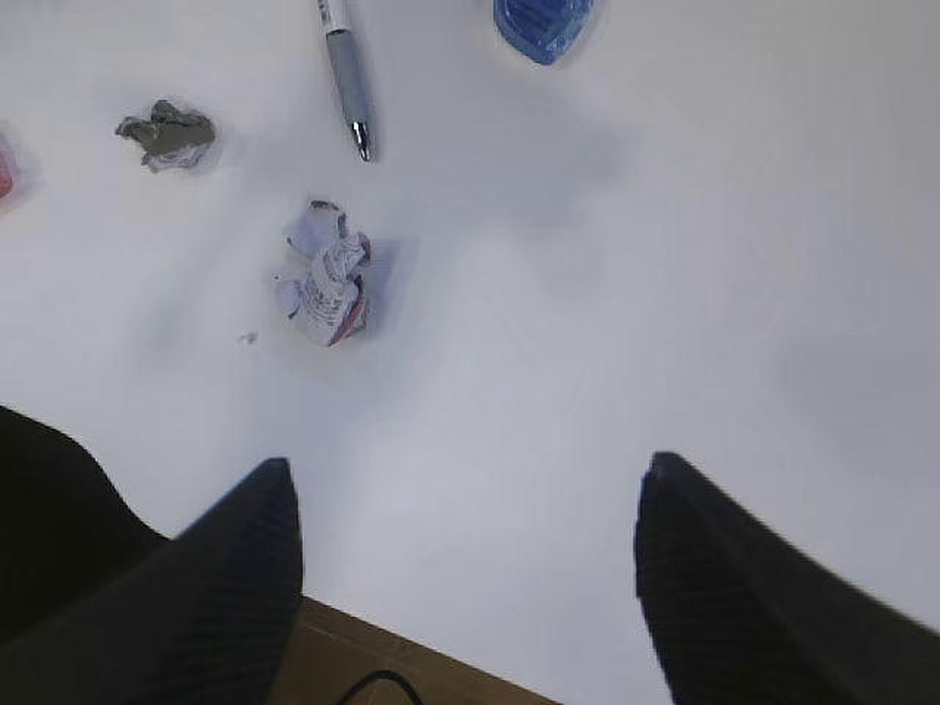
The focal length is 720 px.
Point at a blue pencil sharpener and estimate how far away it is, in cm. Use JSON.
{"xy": [544, 28], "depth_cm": 31.6}
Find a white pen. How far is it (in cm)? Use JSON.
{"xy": [341, 44], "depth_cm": 31.4}
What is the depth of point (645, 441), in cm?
33.9
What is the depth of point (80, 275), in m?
0.319
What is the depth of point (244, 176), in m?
0.322
